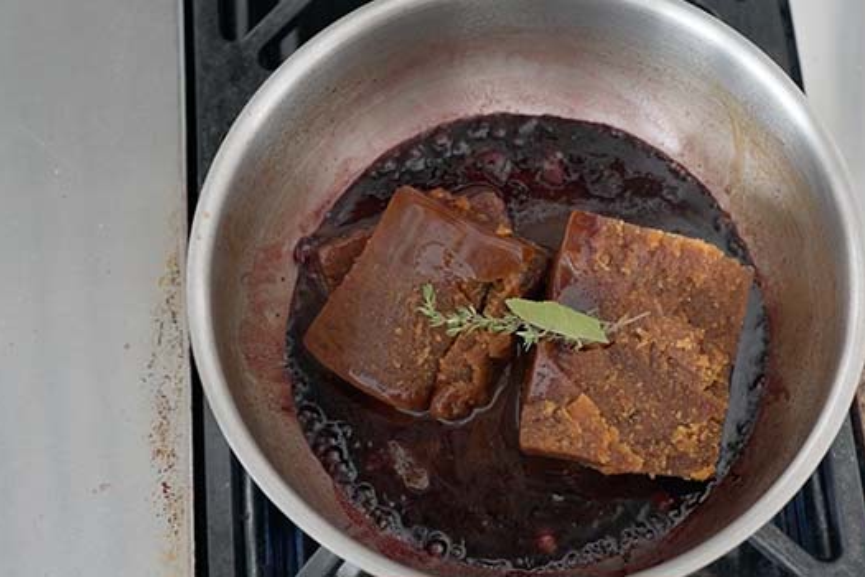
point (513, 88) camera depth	83.6 cm
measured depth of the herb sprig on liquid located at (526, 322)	72.8 cm
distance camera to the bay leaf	72.2 cm
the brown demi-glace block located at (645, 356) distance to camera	73.7 cm
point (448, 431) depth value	75.3 cm
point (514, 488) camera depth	74.5 cm
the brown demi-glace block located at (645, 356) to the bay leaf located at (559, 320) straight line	4.1 cm
